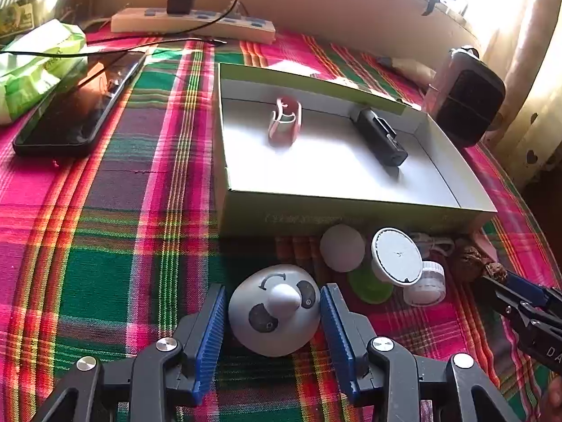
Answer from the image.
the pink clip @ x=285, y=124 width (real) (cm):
2.3
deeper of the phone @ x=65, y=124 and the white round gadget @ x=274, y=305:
phone
